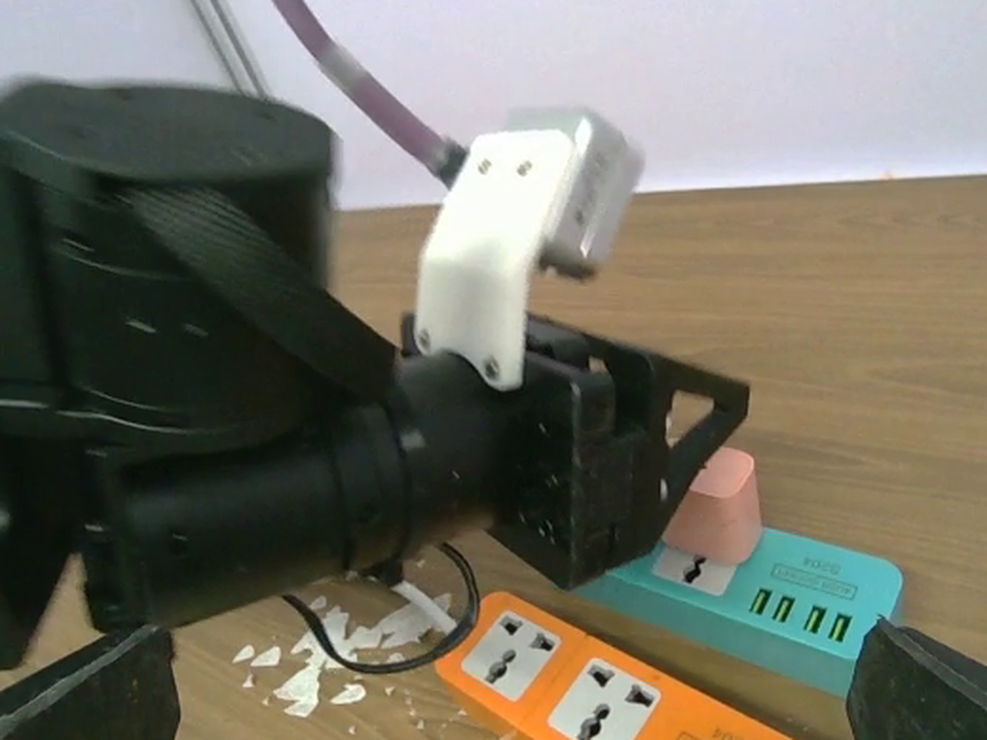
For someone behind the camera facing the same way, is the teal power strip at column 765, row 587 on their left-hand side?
No
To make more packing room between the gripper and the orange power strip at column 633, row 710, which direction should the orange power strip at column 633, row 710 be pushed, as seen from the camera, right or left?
Right
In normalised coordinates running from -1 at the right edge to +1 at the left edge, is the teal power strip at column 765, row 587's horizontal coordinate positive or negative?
Negative
